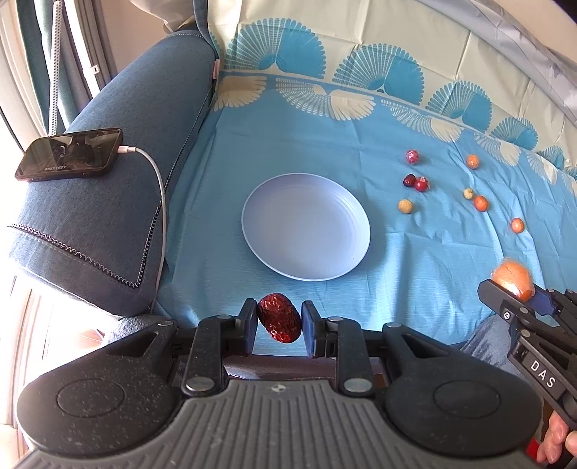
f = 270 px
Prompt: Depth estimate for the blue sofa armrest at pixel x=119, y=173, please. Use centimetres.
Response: 27.9

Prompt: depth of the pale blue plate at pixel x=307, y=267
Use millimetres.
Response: 388

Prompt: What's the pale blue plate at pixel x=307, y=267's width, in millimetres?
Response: 202

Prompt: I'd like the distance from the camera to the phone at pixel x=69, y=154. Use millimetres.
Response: 248

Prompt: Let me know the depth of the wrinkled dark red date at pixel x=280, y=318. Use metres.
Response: 0.134

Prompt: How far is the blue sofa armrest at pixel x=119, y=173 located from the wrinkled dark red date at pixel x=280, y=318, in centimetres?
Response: 27.4

